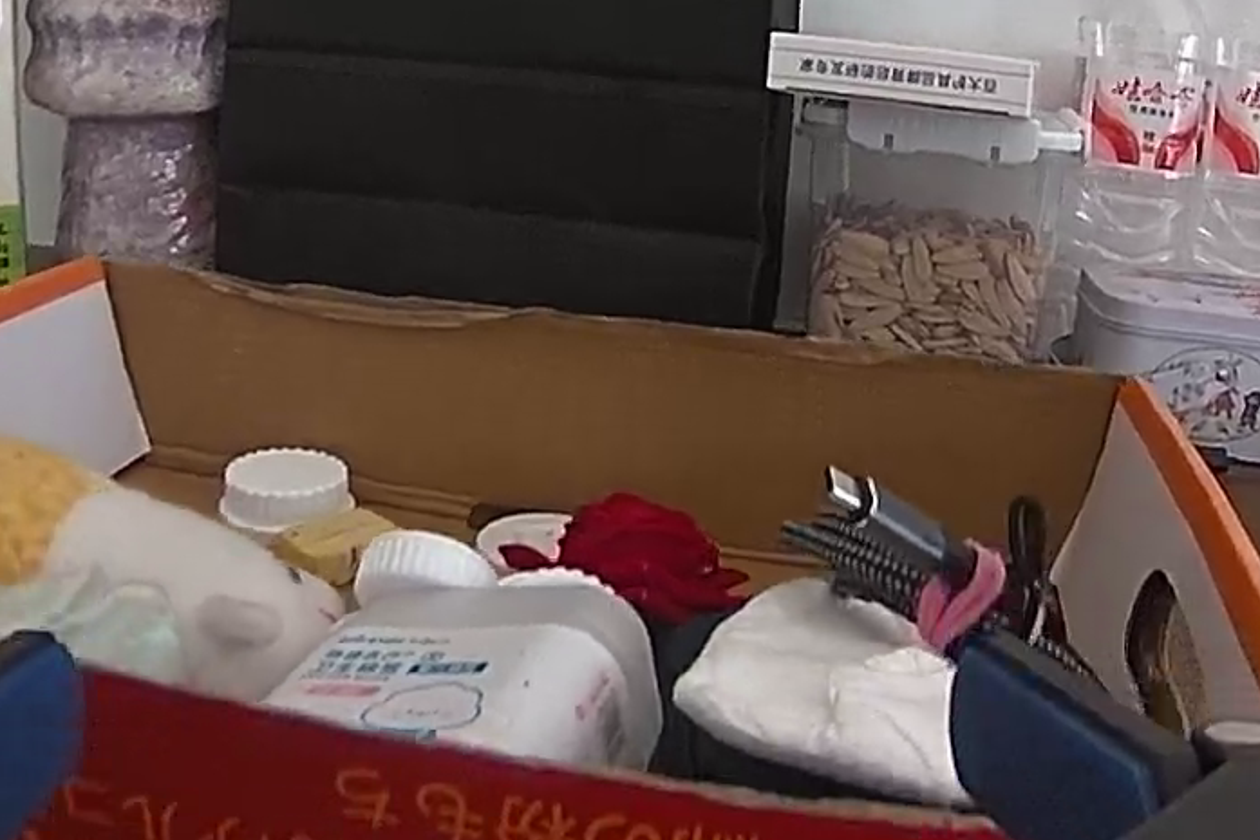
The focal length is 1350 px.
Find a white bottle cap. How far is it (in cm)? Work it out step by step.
Pixel: (402, 560)
Edges: (357, 571), (481, 554)
Size in the image = √((481 − 357)² + (571 − 554)²) = 125 px
Physical size ≈ 2.6 cm
Distance = focal length × physical size / size in the image = 1350 × 2.6 / 125 = 28.1 cm
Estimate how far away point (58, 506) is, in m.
0.284
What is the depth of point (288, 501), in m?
0.386
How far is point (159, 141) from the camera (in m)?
0.642
